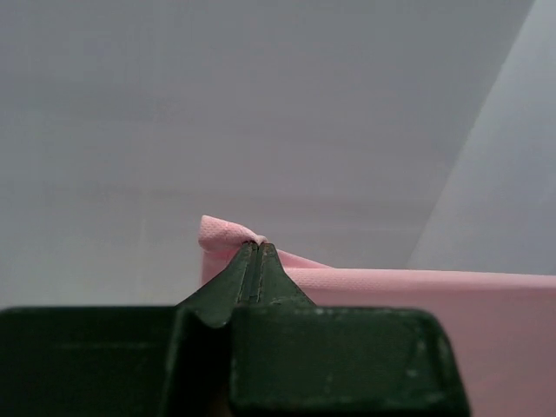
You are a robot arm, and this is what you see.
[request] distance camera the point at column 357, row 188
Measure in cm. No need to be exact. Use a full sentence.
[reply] From the look of it, the point at column 357, row 188 is 89 cm from the camera.
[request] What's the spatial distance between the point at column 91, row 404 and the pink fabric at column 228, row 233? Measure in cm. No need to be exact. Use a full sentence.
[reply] As the crow flies, the point at column 91, row 404 to the pink fabric at column 228, row 233 is 13 cm.
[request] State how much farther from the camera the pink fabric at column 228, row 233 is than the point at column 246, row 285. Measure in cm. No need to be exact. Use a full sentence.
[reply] Measured from the camera, the pink fabric at column 228, row 233 sits behind the point at column 246, row 285 by 6 cm.
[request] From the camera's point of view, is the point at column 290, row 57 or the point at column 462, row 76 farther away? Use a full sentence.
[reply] For the point at column 462, row 76 versus the point at column 290, row 57, the deeper object is the point at column 462, row 76.
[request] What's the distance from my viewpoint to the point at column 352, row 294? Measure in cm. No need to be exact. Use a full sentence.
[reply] The depth of the point at column 352, row 294 is 16 cm.
